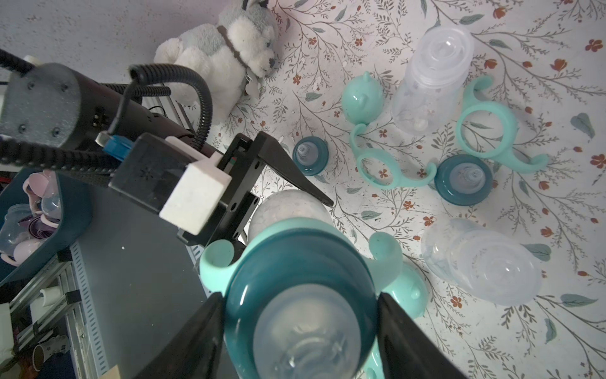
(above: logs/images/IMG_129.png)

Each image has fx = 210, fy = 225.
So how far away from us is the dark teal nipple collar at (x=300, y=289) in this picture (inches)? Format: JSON {"estimate_in": 3.0}
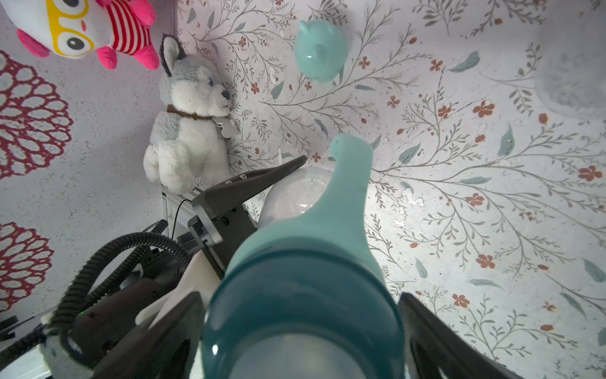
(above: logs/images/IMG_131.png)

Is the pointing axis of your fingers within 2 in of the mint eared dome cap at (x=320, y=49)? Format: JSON {"estimate": false}
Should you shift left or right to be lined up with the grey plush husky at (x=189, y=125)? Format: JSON {"estimate": "left"}
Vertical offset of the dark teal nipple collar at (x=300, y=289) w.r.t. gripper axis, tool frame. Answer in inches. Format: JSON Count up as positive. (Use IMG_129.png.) {"up_in": 0.9}
